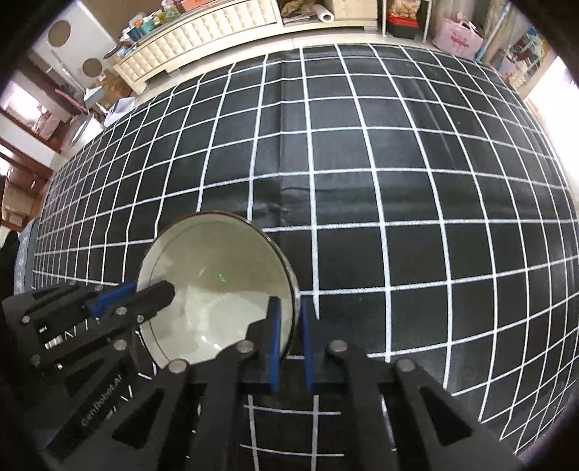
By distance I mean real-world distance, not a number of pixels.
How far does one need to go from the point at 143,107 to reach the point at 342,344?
439 millimetres

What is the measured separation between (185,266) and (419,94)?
284mm

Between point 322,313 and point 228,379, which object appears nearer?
point 228,379

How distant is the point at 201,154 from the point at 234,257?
0.426ft

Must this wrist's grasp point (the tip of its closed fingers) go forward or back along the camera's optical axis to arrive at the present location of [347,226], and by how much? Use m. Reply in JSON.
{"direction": "forward", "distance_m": 0.028}

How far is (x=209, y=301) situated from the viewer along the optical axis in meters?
0.151

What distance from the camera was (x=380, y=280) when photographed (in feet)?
0.473

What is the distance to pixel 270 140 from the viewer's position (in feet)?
0.617

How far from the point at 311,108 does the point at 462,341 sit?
0.247m

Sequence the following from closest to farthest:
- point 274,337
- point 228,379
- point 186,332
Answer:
point 228,379, point 274,337, point 186,332

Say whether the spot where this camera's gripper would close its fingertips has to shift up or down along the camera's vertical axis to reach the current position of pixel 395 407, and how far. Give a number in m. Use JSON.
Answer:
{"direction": "down", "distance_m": 0.018}

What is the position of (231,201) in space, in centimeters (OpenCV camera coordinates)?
(-5.0, -3.8, 18.1)

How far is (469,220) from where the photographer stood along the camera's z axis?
13.8 cm

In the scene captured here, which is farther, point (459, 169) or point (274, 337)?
point (459, 169)

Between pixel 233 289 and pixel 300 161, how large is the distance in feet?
0.377

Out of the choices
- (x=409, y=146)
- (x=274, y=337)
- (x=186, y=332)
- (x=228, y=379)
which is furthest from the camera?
(x=409, y=146)

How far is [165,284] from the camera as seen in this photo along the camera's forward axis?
0.129m

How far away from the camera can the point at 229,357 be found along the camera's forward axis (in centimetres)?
7.2

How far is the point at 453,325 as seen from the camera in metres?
0.125

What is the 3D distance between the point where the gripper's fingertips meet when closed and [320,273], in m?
0.036

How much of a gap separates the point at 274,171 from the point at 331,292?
107 mm

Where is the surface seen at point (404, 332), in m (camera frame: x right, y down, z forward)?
(0.080, 0.061, 0.133)

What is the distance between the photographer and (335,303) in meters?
0.147

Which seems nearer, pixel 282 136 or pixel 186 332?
pixel 186 332

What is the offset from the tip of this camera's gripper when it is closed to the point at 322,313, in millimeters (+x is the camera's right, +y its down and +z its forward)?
(21, 10, 18)

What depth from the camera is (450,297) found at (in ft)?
0.427

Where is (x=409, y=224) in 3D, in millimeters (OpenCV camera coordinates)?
(88, -16, 148)
